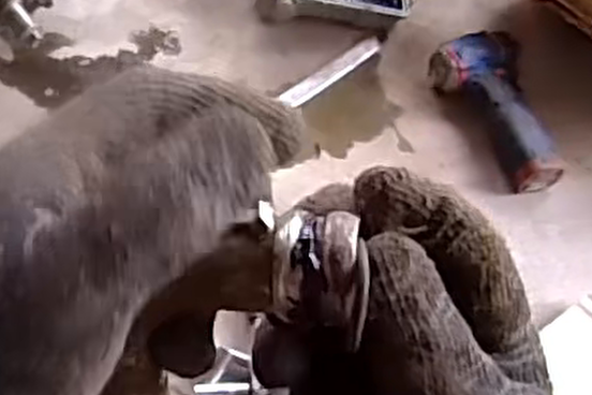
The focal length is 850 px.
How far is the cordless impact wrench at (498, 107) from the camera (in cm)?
101.0
